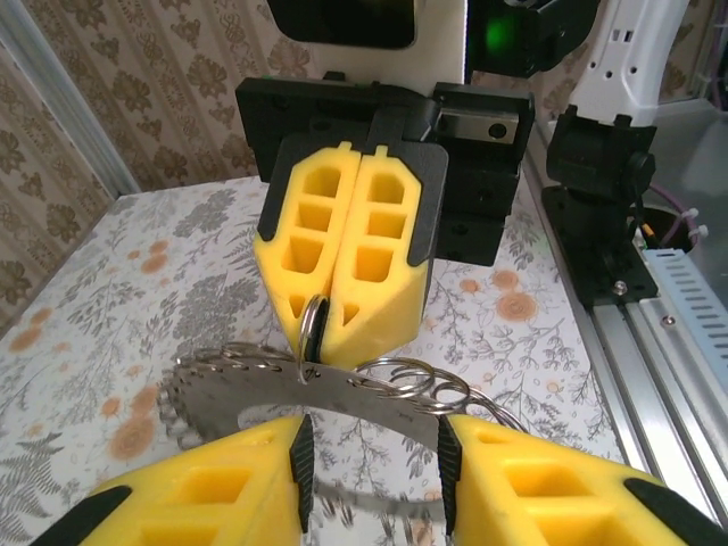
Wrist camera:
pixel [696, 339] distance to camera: 386 millimetres
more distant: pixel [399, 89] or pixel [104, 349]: pixel [104, 349]
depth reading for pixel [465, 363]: 415 millimetres
